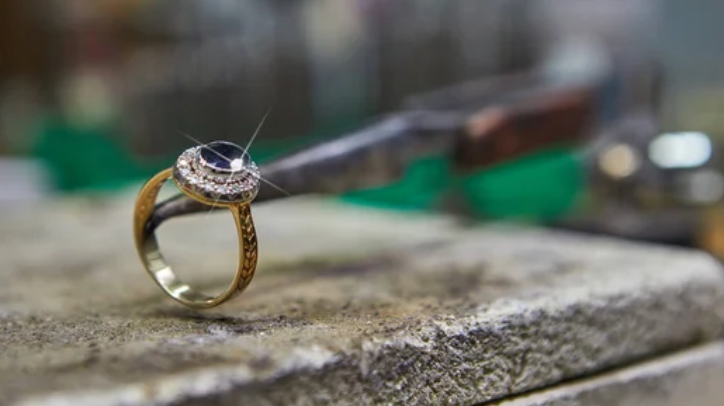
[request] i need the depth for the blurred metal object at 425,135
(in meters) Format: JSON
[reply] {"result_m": 0.273}
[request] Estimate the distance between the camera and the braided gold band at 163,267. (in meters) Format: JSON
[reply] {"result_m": 0.214}
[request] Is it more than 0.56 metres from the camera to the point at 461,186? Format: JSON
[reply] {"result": false}
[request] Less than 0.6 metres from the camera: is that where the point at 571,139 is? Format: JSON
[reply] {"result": true}
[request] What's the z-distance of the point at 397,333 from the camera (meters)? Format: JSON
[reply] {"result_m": 0.189}
